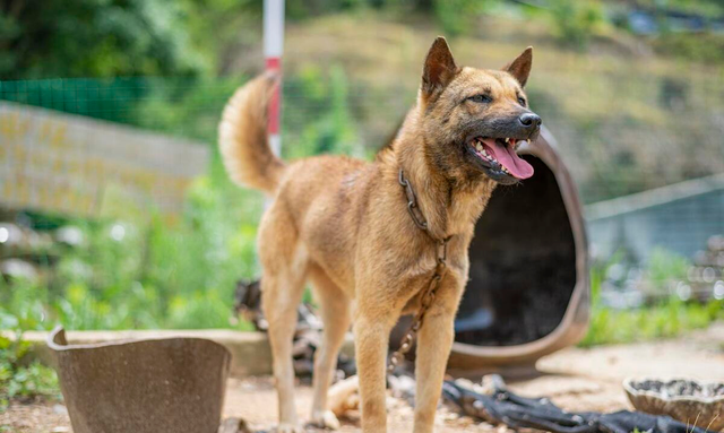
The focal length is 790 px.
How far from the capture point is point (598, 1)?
18.6 metres

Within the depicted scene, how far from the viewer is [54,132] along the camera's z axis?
852 cm

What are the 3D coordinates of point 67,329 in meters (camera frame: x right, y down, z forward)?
(-2.19, 0.84, 5.84)

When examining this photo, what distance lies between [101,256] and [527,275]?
14.2 feet

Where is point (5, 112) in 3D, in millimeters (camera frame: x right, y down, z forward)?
(-3783, -1103, 8336)

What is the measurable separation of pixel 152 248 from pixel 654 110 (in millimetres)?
9122

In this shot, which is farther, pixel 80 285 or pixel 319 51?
pixel 319 51

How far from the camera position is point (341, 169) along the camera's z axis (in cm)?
455

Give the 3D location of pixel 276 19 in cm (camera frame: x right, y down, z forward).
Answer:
(-74, -170, 681)

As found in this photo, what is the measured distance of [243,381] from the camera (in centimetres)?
574

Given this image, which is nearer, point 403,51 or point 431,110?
point 431,110

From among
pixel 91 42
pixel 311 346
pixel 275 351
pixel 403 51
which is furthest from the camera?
pixel 403 51

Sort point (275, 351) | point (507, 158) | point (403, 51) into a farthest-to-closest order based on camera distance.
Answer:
point (403, 51) > point (275, 351) > point (507, 158)

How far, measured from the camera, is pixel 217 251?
7906 millimetres

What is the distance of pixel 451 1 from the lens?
58.3ft

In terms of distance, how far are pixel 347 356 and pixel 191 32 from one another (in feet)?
43.9

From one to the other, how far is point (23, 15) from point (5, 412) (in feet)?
34.3

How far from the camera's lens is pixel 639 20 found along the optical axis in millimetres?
18344

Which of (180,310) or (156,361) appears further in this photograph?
(180,310)

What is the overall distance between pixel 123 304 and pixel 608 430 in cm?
475

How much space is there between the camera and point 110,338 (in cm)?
532

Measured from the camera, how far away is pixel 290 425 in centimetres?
443

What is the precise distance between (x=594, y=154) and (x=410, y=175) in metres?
9.63
